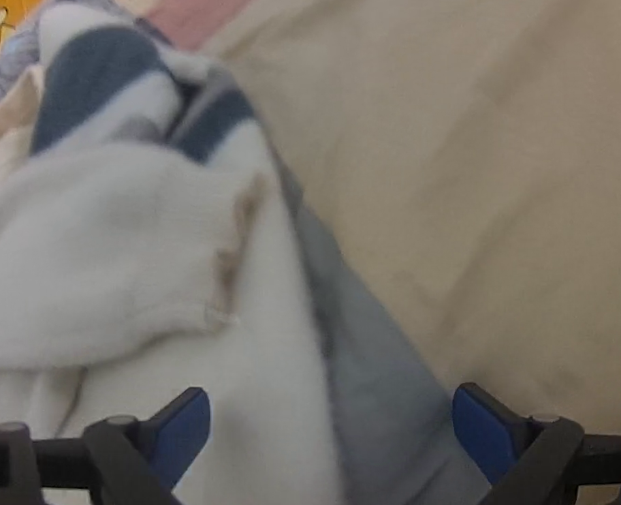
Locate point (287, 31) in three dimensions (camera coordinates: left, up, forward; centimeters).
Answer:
(1.6, 14.4, 30.6)

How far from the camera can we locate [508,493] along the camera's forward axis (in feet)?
0.208

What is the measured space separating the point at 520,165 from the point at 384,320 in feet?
0.240

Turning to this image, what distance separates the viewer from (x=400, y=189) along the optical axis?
0.621 feet

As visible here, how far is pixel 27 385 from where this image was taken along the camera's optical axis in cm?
24.4

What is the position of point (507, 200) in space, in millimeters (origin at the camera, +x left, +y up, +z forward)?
(-67, 18, 162)

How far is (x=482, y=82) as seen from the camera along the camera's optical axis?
19.5cm

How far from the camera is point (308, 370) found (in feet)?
0.543

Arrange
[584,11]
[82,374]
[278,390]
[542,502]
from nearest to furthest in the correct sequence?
[542,502], [278,390], [584,11], [82,374]

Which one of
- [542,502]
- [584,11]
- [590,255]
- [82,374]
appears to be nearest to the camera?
[542,502]

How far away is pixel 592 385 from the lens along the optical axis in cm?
12.1

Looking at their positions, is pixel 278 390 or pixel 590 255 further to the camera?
pixel 278 390

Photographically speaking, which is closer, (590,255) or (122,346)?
(590,255)

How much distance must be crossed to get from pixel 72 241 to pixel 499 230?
20.8cm

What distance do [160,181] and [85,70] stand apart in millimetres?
177

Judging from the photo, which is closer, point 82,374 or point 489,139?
point 489,139

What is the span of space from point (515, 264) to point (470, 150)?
5.2cm

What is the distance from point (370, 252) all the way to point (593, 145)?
91mm

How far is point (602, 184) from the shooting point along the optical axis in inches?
5.74

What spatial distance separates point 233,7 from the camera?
0.395 m

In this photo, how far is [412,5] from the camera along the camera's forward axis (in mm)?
253

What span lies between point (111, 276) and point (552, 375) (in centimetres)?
19.6

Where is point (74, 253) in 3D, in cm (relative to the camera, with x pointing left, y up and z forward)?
(12.4, 0.1, 24.5)
